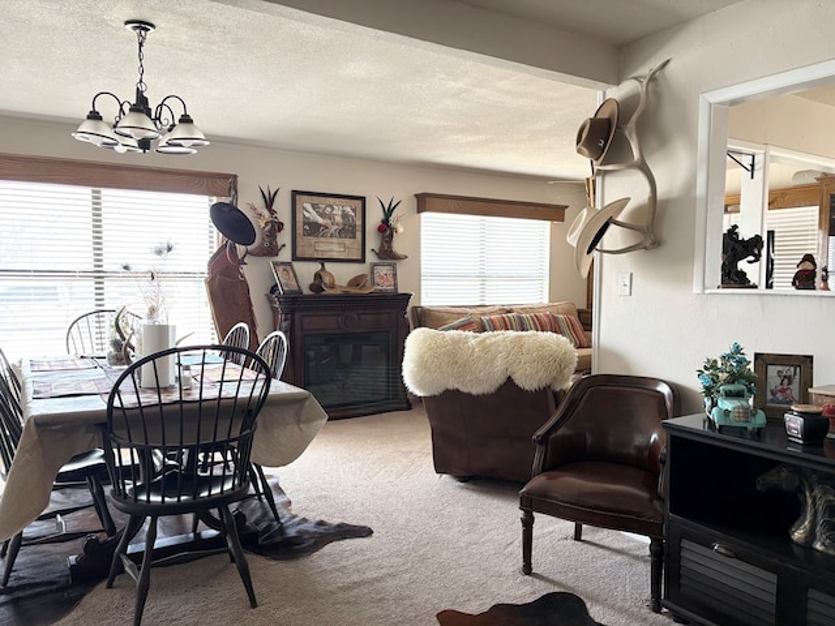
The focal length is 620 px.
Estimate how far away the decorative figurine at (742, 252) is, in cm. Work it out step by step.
Endpoints: (736, 224), (732, 287)
Actual span ≈ 27.5 cm
Span in the image = √((736 - 732)² + (287 - 224)²) = 63 px
Distance = focal length × actual span / span in the image = 620 × 27.5 / 63 = 270.6 cm
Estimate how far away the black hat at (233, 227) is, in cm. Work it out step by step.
Endpoints: (212, 203), (253, 244)
Actual span ≈ 37.6 cm
Span in the image = √((253 - 212)² + (244 - 203)²) = 58 px
Distance = focal length × actual span / span in the image = 620 × 37.6 / 58 = 401.9 cm
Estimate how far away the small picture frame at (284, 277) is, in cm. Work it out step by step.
Endpoints: (280, 260), (291, 294)
Actual span ≈ 30.5 cm
Span in the image = √((291 - 280)² + (294 - 260)²) = 36 px
Distance = focal length × actual span / span in the image = 620 × 30.5 / 36 = 525.3 cm
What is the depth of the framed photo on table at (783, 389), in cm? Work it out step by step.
Endpoints: (780, 353), (780, 419)
Actual span ≈ 23.7 cm
Span in the image = 419 - 353 = 66 px
Distance = focal length × actual span / span in the image = 620 × 23.7 / 66 = 222.6 cm
